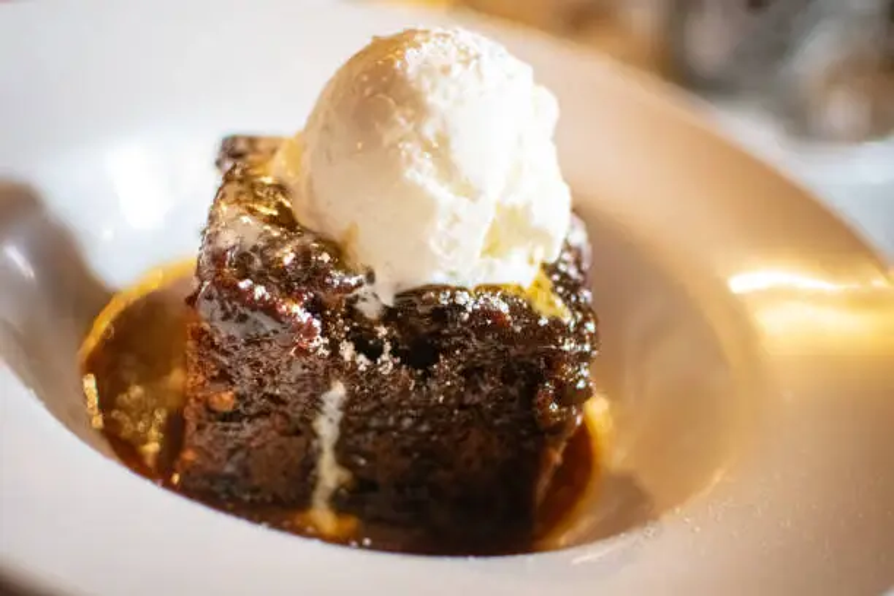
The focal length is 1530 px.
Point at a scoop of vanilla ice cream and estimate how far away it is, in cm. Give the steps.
Pixel: (431, 164)
Opposite edges: (308, 120), (568, 214)
Size in pixels = sqrt((568 - 308)^2 + (214 - 120)^2) = 276 px
Physical size ≈ 4.9 cm
Distance = focal length * physical size / size in pixels = 1530 * 4.9 / 276 = 27.2 cm
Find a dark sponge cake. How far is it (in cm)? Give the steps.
Pixel: (373, 377)
Opposite edges: (195, 319), (568, 436)
Size in pixels = sqrt((568 - 195)^2 + (436 - 319)^2) = 391 px
Physical size ≈ 7.2 cm
Distance = focal length * physical size / size in pixels = 1530 * 7.2 / 391 = 28.2 cm
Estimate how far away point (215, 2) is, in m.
0.346
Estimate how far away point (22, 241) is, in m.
0.289
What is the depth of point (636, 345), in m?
0.325
